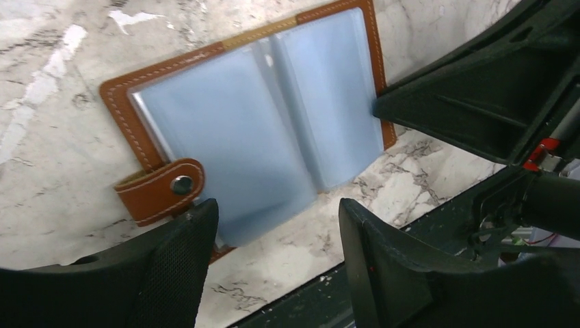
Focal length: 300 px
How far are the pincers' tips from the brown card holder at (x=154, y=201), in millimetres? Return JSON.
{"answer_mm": 57}
